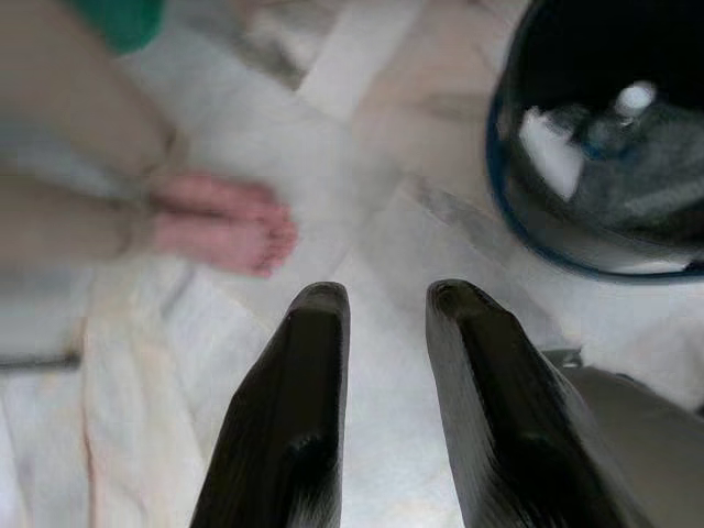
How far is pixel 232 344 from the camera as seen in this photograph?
73.2cm

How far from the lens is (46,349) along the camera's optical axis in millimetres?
826

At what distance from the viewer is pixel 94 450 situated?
0.771m

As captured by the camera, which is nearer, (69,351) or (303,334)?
(303,334)

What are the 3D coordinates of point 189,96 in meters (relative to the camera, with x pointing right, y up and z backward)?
(-0.316, 0.314, -0.853)

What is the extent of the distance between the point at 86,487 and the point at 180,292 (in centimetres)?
37.0

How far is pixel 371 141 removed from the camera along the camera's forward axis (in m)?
0.738

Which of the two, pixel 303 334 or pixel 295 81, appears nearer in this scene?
pixel 303 334

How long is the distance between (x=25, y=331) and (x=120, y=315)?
211 mm

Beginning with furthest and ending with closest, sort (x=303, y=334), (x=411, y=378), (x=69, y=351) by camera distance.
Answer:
1. (x=69, y=351)
2. (x=411, y=378)
3. (x=303, y=334)

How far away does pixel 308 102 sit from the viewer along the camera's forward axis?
2.560ft

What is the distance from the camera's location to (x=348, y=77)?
76.8 cm

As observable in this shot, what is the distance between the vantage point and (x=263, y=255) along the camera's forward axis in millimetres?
719

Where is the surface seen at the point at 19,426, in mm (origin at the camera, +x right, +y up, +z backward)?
(-610, -298, -815)

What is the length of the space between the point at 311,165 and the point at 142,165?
26.5cm

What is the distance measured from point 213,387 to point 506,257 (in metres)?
0.504

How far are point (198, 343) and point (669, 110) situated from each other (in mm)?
733

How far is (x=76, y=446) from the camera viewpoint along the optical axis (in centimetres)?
78.0

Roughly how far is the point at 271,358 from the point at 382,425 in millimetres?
631

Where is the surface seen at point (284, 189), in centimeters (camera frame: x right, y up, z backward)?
(-12.1, 12.2, -75.9)

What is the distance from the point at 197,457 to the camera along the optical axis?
2.373 ft

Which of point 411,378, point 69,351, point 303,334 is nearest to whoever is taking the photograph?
point 303,334

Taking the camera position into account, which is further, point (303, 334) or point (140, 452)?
point (140, 452)
